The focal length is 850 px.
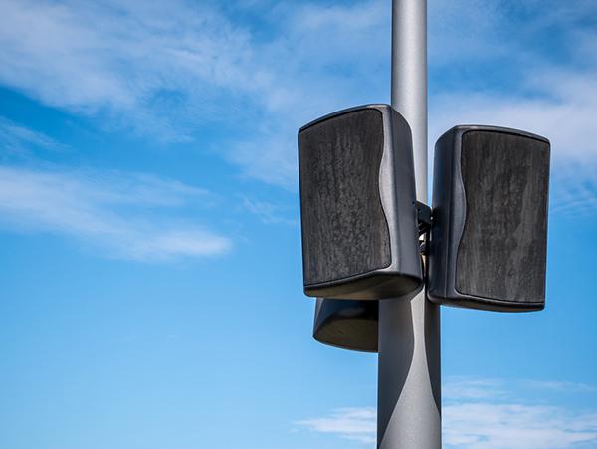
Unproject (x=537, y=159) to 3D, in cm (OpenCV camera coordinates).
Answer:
(118, -32, 420)

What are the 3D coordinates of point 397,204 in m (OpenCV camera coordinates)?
(0.45, -0.09, 3.89)

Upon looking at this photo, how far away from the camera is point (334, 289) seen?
4.00 m

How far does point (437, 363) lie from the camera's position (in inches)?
177

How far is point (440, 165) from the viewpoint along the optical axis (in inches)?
168

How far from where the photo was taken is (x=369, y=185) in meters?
3.92

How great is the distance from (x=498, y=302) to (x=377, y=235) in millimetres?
691

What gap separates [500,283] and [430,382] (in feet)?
2.32

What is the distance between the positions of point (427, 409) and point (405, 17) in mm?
2292

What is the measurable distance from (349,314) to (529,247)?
1.43 m

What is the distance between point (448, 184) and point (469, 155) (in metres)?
0.17

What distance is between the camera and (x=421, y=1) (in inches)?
201

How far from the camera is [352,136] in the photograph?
4000mm

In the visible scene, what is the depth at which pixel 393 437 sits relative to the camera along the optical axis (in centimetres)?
429

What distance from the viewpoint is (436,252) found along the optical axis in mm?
4188

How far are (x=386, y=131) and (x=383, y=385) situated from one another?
137cm

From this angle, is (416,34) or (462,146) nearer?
(462,146)

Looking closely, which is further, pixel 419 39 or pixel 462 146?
pixel 419 39

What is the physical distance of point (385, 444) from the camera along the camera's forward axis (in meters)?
4.32

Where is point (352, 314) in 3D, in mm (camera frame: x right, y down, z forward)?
(331, 546, 5195)
